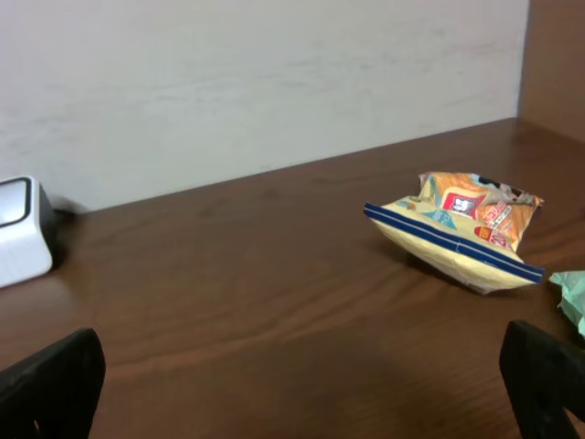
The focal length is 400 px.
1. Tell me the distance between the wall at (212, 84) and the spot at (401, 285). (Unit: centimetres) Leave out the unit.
38
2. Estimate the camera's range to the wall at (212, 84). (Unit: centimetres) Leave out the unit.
55
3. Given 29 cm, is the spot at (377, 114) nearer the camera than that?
No
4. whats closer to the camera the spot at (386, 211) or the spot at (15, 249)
spot at (386, 211)
